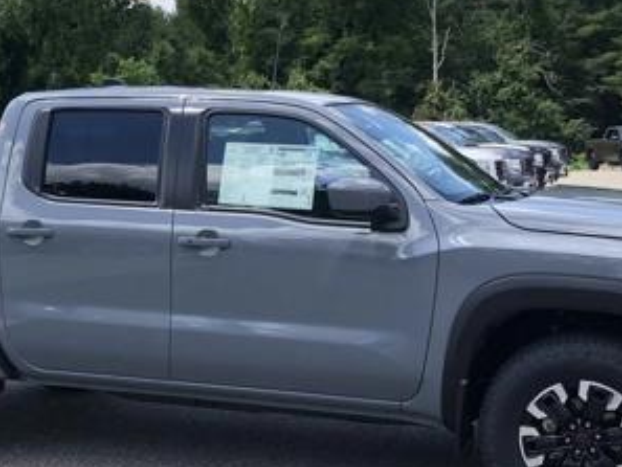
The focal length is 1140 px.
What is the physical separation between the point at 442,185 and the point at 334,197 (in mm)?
562

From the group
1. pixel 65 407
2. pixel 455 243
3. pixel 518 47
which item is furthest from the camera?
pixel 518 47

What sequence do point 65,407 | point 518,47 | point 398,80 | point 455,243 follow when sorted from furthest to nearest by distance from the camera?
1. point 398,80
2. point 518,47
3. point 65,407
4. point 455,243

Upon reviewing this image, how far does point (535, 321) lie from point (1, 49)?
200ft

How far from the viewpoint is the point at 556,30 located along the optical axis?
65509 mm

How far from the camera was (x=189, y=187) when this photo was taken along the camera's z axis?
5.33m

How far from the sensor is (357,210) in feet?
16.3

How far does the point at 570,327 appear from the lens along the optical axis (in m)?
4.94

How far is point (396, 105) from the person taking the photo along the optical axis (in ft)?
227

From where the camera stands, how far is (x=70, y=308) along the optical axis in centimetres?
542

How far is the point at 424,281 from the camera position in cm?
490

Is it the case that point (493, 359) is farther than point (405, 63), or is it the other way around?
point (405, 63)

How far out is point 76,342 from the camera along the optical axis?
5.43 m

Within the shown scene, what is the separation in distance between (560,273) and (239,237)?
1414 millimetres

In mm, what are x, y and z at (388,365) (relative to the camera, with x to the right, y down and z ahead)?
(335, 573, 4954)

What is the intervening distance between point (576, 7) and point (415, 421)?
71369 mm

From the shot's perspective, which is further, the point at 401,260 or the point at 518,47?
the point at 518,47

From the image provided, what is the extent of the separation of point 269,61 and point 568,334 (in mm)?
65890

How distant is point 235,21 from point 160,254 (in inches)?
2529

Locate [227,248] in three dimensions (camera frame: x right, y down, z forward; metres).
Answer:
(-0.38, 0.07, 5.15)

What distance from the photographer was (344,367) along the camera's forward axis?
5004 mm

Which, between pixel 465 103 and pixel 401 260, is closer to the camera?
pixel 401 260

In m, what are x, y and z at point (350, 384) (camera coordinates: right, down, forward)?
(0.17, 0.66, 5.02)
